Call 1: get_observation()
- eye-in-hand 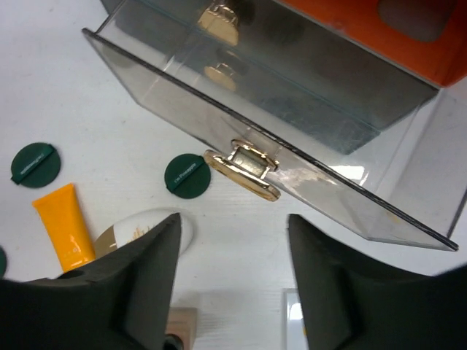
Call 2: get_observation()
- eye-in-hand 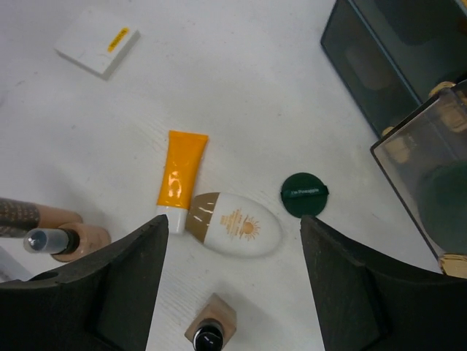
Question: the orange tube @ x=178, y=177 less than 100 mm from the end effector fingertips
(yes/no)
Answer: no

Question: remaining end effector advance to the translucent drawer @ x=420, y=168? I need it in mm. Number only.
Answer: 108

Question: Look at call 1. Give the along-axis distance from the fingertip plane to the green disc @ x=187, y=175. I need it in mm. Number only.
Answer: 132

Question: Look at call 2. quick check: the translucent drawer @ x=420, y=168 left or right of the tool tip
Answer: right

